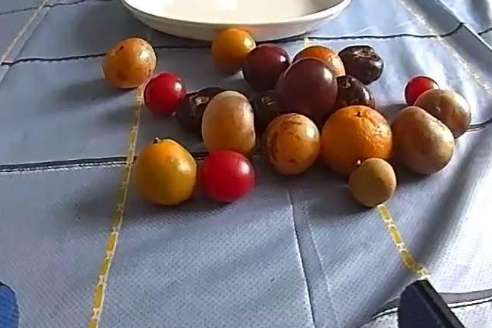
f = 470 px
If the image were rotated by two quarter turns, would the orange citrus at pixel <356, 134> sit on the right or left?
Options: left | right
left

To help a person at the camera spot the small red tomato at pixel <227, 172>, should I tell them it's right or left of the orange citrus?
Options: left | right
left

